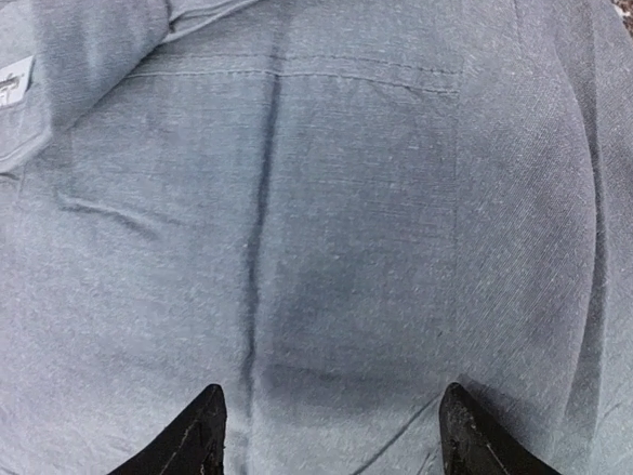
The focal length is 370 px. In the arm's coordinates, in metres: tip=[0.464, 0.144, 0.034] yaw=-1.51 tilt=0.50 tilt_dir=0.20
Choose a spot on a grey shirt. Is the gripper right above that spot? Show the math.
Grey shirt: at (343, 187)
Where the gripper would land: (337, 384)
Error right in the image: about 0.003 m
Error up in the image: about 0.060 m
Image right, in the arm's axes = (cos(yaw), sin(yaw)) = (cos(-1.51), sin(-1.51)) = (0.061, -0.998)
Image up, in the arm's axes = (-sin(yaw), cos(yaw)) = (0.998, 0.061)
Move = error right * image right + error up * image up = 0.003 * (0.061, -0.998) + 0.060 * (0.998, 0.061) = (0.060, 0.001) m
New position = tip + move = (0.464, 0.144) + (0.060, 0.001) = (0.524, 0.145) m
Length of the move = sqrt(0.060^2 + 0.001^2) = 0.060 m
Lined up (within 0.02 m)? 0.060 >= 0.02, so no
